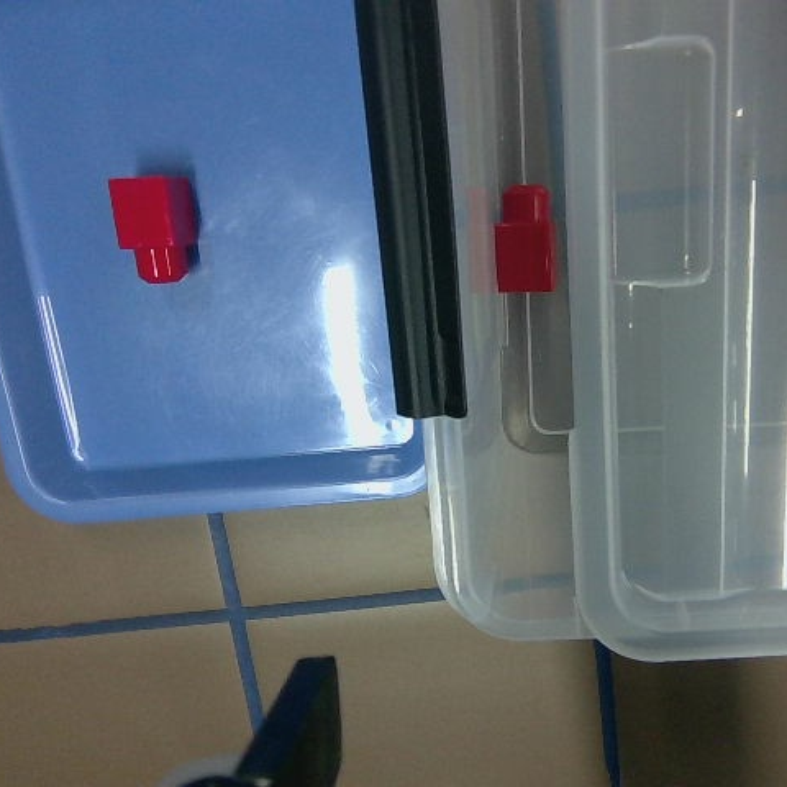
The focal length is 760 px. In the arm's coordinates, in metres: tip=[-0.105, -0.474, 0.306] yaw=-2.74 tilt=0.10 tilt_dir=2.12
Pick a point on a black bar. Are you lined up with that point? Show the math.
Black bar: pixel (399, 45)
Going straight down, the gripper lands at: (523, 385)
Gap right in the picture ≈ -0.043 m
Gap up in the picture ≈ 0.152 m
Picture right, in the arm's axes = (cos(yaw), sin(yaw)) = (cos(-2.74), sin(-2.74)) = (-0.920, -0.391)
Picture up, in the arm's axes = (-sin(yaw), cos(yaw)) = (0.391, -0.920)
Move = gap right · picture right + gap up · picture up = -0.043 · (-0.920, -0.391) + 0.152 · (0.391, -0.920) = (0.099, -0.123) m
Target = tip + move = (-0.105, -0.474) + (0.099, -0.123) = (-0.006, -0.597) m
Length of the move = √(0.099² + (-0.123)²) = 0.158 m
Lined up (within 0.02 m)? 0.158 ≥ 0.02, so no
